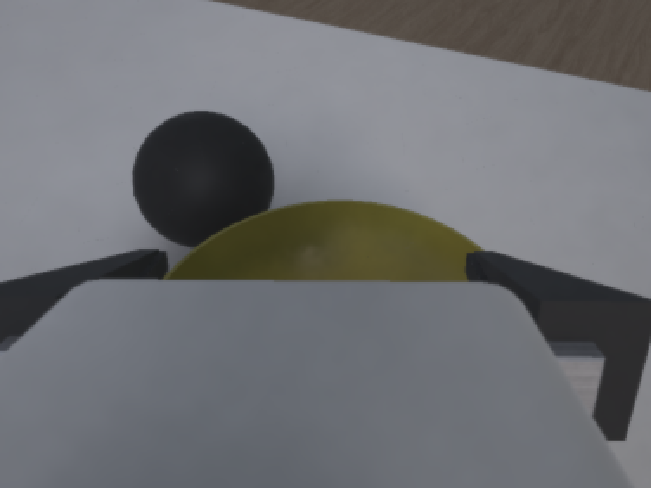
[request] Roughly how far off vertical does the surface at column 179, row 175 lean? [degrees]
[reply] About 41 deg.
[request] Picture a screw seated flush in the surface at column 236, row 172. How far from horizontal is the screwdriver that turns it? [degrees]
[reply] About 34 deg.
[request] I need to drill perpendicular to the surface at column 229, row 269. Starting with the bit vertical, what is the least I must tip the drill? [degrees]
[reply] About 59 deg.
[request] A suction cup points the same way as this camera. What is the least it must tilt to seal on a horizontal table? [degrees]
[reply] About 45 deg.
